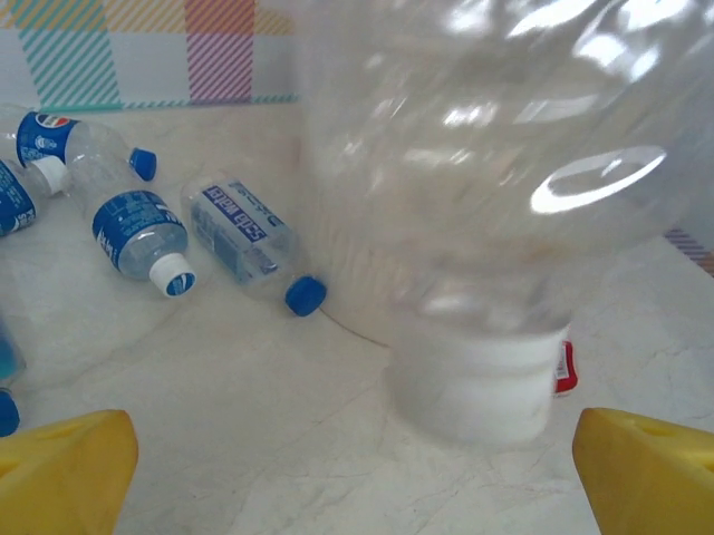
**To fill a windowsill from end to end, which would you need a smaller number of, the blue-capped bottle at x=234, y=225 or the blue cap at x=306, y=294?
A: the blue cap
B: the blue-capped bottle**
B: the blue-capped bottle

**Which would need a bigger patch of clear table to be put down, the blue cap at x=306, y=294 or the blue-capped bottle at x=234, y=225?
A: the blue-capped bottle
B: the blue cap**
A: the blue-capped bottle

